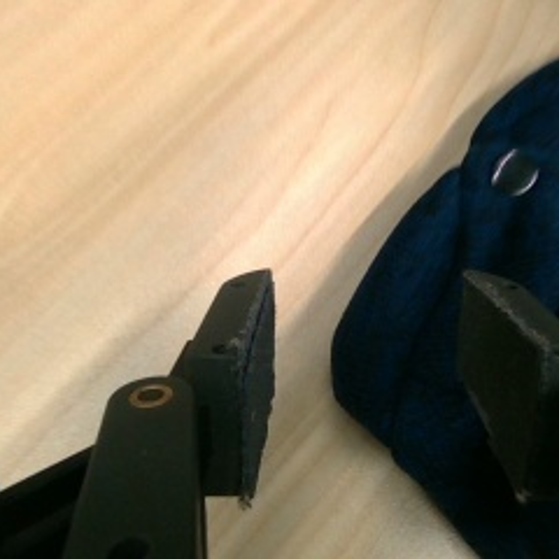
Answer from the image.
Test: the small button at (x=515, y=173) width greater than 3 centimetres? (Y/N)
N.
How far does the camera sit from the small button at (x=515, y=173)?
Close to 13.8 centimetres.
